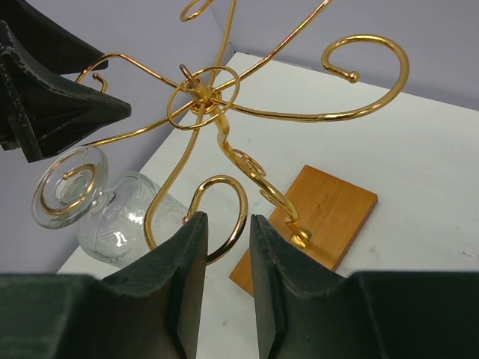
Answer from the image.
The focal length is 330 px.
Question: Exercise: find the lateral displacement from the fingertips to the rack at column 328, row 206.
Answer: 5.4 in to the right.

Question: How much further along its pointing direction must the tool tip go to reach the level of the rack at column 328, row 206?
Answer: 7.5 in.

